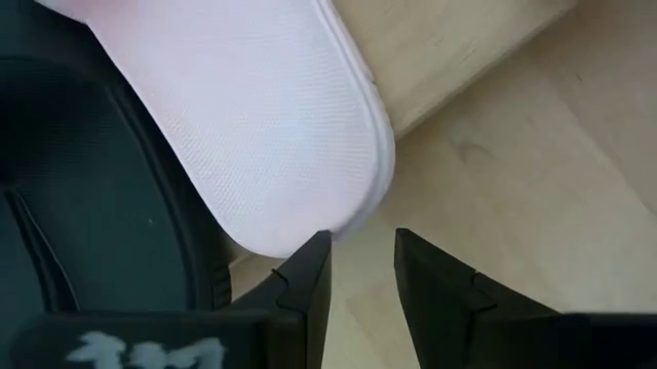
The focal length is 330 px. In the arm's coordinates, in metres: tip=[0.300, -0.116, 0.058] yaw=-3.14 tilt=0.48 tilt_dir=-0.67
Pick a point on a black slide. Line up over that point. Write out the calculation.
Black slide: at (93, 185)
Spot straight below the gripper: (397, 214)
Gap right in the image ~ -0.126 m
Gap up in the image ~ 0.016 m
Image right, in the arm's axes = (cos(yaw), sin(yaw)) = (cos(-3.14), sin(-3.14)) = (-1.000, -0.002)
Image up, in the arm's axes = (-sin(yaw), cos(yaw)) = (0.002, -1.000)
Move = gap right * image right + gap up * image up = -0.126 * (-1.000, -0.002) + 0.016 * (0.002, -1.000) = (0.126, -0.016) m
Target = tip + move = (0.300, -0.116) + (0.126, -0.016) = (0.426, -0.132) m
Distance to move = sqrt(0.126**2 + (-0.016)**2) = 0.127 m
Already lined up (within 0.02 m)? 0.127 >= 0.02, so no
